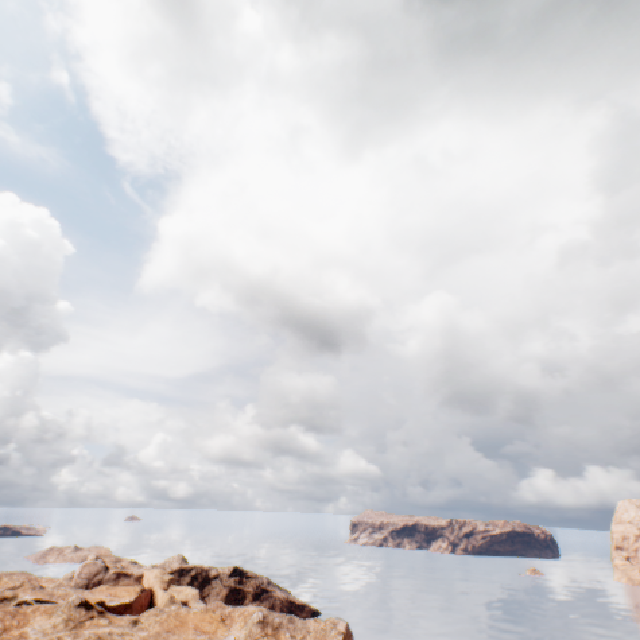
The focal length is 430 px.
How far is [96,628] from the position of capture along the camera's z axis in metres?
48.0

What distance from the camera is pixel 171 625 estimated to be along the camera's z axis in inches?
1905

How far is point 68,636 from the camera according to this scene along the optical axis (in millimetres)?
39982

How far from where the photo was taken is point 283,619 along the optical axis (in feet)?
220

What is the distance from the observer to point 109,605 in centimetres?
6483

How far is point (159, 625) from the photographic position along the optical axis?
4847 cm

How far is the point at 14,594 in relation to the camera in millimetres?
56673
